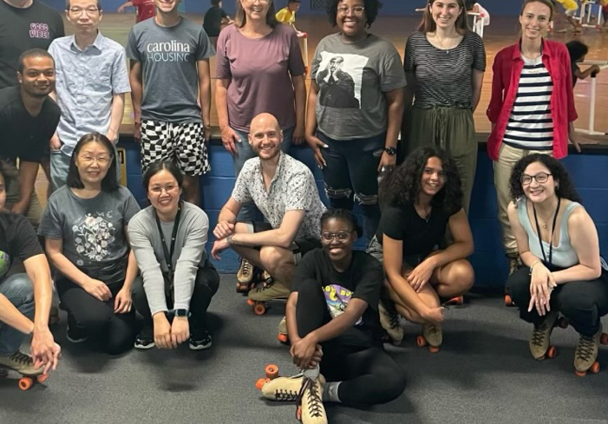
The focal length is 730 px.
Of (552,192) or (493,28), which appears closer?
(552,192)

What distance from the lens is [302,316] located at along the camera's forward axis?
272 centimetres

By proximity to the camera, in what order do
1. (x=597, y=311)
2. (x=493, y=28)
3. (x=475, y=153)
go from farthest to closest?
(x=493, y=28), (x=475, y=153), (x=597, y=311)

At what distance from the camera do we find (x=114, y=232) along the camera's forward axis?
3.15m

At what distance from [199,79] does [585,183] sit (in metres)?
2.01

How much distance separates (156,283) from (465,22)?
5.85 feet

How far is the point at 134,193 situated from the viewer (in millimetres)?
4032

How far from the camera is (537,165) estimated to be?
2.85 metres

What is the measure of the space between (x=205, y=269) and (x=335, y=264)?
688 mm

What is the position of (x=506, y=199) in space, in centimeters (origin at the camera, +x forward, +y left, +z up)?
(348, -98, 6)

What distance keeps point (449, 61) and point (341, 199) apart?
84cm

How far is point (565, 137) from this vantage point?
10.6ft

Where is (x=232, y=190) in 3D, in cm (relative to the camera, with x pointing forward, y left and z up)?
(399, 39, 12)

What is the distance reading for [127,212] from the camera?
125 inches

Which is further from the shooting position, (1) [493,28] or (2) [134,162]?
(1) [493,28]

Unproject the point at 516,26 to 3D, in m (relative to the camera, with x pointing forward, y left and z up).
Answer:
(16.06, -4.76, 4.16)

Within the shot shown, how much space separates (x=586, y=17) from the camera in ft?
58.1

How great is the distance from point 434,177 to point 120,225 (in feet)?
4.42

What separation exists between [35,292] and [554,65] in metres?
2.34

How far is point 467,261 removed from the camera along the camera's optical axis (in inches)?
124

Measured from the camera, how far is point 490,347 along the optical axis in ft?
10.4

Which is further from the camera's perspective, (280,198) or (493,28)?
(493,28)

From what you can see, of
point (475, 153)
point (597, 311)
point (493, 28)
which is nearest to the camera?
point (597, 311)
